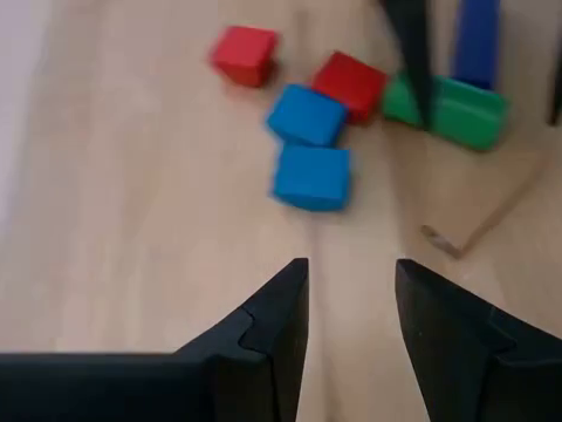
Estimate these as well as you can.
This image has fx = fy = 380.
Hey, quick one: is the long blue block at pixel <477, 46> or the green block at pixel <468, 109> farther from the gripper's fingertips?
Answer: The long blue block.
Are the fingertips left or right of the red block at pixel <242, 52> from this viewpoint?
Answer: Right.
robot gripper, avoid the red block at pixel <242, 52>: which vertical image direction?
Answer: Down.
